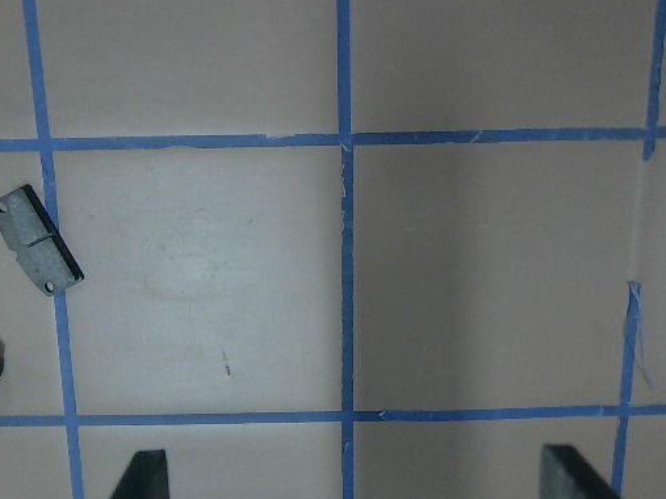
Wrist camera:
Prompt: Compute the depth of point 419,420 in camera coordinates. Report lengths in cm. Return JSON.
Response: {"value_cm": 54.0}

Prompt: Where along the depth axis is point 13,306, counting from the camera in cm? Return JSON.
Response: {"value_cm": 50.1}

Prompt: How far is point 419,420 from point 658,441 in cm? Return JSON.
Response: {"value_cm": 21.4}

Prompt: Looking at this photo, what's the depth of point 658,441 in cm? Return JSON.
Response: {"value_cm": 55.6}

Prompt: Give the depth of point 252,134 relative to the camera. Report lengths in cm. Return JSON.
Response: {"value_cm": 48.2}

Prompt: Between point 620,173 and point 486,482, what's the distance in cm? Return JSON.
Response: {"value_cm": 29.1}

